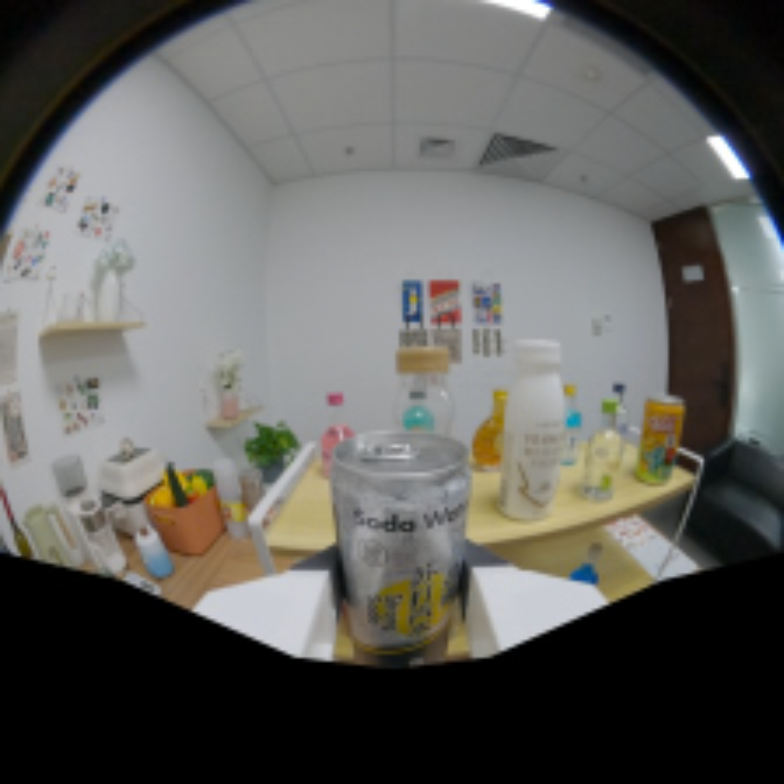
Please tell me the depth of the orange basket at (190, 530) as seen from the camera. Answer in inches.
about 21.7 in

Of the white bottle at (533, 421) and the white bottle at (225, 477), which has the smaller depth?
the white bottle at (533, 421)

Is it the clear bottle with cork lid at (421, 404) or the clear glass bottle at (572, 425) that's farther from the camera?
the clear glass bottle

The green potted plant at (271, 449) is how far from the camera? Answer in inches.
about 53.1 in

